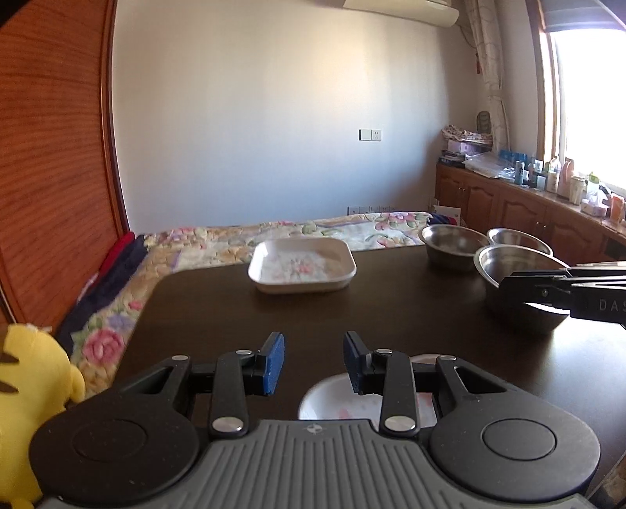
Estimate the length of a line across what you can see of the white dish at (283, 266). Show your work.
True size ≈ 15.4 cm
Edge pixels: (249, 267), (354, 262)
Size in pixels = √((354 - 249)² + (267 - 262)²) = 105 px
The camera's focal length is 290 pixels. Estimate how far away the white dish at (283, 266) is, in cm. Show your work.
Distance = focal length × true size / size in pixels = 290 × 15.4 / 105 = 42.5 cm
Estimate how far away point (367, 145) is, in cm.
204.9
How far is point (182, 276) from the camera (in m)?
0.44
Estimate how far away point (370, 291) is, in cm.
39.4
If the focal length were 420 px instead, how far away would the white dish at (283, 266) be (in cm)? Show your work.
Distance = focal length × true size / size in pixels = 420 × 15.4 / 105 = 61.6 cm
